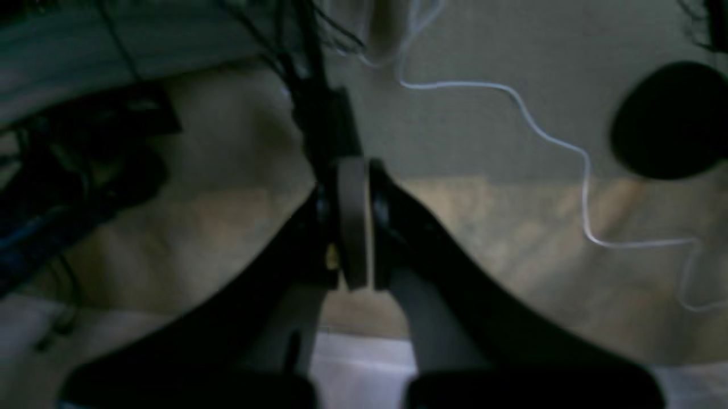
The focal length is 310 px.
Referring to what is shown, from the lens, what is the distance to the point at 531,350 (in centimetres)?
4.9

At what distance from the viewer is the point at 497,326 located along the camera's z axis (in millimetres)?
54

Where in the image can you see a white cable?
(546, 136)

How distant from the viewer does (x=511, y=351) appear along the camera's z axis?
49 millimetres
